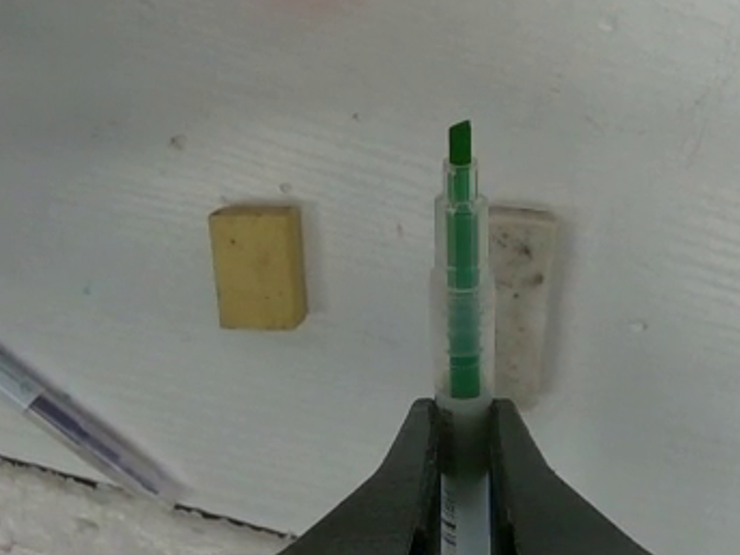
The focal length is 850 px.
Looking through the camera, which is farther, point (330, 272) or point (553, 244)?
point (330, 272)

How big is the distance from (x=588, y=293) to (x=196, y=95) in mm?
118

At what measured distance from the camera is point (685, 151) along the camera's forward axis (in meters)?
0.209

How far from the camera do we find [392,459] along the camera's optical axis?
4.60 inches

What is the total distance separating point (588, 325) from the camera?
228 millimetres

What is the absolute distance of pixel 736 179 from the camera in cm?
20.8

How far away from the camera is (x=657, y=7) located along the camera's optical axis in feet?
0.660

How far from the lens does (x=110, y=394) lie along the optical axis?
268mm

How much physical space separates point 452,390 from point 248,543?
0.520 ft

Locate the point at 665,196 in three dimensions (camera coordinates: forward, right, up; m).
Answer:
(0.214, 0.077, 0.021)

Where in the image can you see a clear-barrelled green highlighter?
[461, 233]

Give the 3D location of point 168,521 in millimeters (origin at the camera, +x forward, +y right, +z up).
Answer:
(276, -63, -78)

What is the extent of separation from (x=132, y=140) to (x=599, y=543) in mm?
192

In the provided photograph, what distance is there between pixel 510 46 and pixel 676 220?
0.204 ft

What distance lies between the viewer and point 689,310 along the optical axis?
0.221 m

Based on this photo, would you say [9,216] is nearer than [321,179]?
No

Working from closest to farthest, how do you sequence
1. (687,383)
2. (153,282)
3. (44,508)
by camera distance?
(687,383), (153,282), (44,508)

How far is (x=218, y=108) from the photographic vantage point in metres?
0.234
